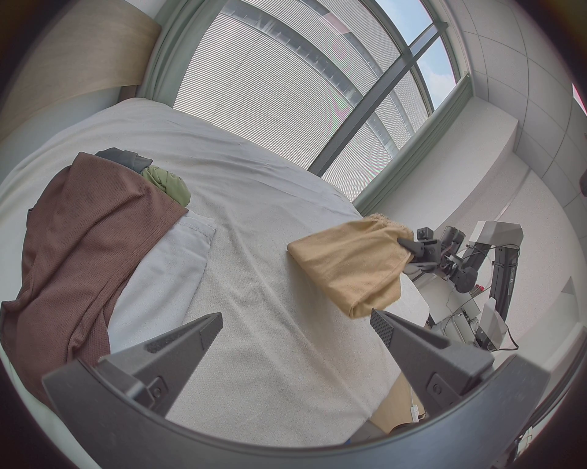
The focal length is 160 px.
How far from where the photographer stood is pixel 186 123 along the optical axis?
58.9 centimetres

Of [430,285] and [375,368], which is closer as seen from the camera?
[375,368]

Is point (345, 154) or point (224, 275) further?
point (345, 154)

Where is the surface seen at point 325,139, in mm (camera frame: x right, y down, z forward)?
(306, -923, 1365)

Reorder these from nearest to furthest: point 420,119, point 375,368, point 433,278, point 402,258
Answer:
point 402,258 → point 375,368 → point 420,119 → point 433,278

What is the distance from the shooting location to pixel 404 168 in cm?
164.9

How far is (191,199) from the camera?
329 mm

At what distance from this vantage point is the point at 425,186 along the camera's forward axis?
5.284 ft

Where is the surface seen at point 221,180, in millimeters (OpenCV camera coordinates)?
(-223, -171, 449)

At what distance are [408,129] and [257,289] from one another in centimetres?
223.0

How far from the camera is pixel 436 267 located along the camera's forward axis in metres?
0.278

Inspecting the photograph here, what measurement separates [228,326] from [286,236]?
0.294 m

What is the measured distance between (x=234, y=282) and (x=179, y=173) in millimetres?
329

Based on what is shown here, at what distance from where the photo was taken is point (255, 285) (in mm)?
289

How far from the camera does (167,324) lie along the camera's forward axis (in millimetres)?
147

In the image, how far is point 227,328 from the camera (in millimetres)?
205

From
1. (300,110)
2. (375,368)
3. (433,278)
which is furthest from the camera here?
(433,278)

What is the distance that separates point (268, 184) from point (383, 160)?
1.673 metres

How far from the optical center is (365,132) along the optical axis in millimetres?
1308

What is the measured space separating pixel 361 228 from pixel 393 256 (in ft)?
0.304

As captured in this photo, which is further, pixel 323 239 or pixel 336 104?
pixel 336 104

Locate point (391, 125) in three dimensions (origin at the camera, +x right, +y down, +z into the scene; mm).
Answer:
(1044, -1170, 1309)

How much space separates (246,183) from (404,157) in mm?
1937
